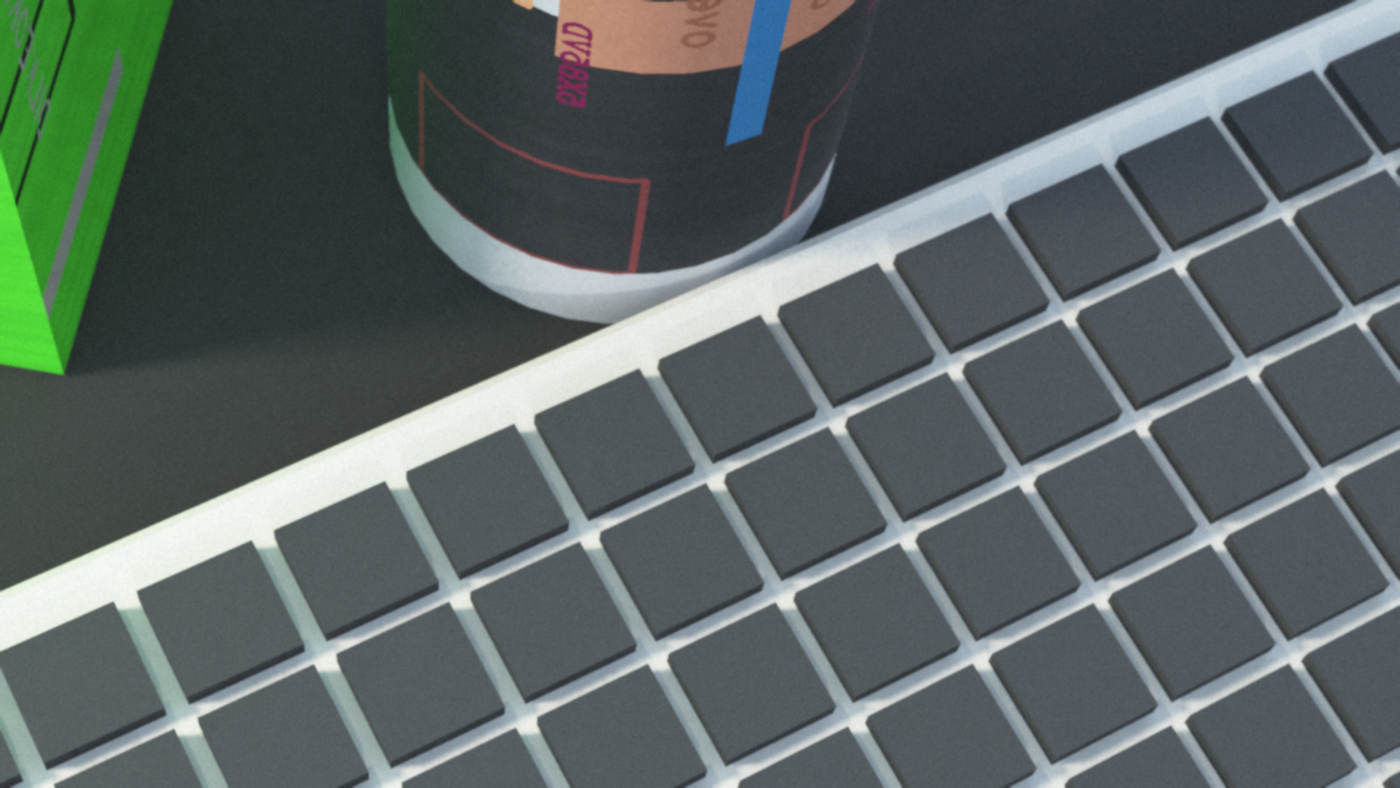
How far away from the viewer does the spot at pixel (292, 94) sit? Roughly is fine.
It's 38cm away.
From the spot at pixel (1039, 766), how far is the spot at pixel (292, 94)? Roughly is fine.
About 15cm, straight-line.
How far is the spot at pixel (1039, 766) from me, looking through this camera? Roughly is fine.
The spot at pixel (1039, 766) sits about 33cm away.
Camera-to-spot at pixel (1299, 587) range? Roughly is fine.
The camera is 34cm from the spot at pixel (1299, 587).
Give me the depth of the spot at pixel (1046, 107). Roughly is fine.
Roughly 39cm from the viewpoint.
What's the distance from my viewpoint to the spot at pixel (45, 116)? Roughly is fine.
Its depth is about 32cm.
What's the distance from my viewpoint to the spot at pixel (407, 103)? Roughly is fine.
Close to 35cm.
How far does the camera sit from the spot at pixel (73, 242)? Roughly is fine.
Approximately 34cm.
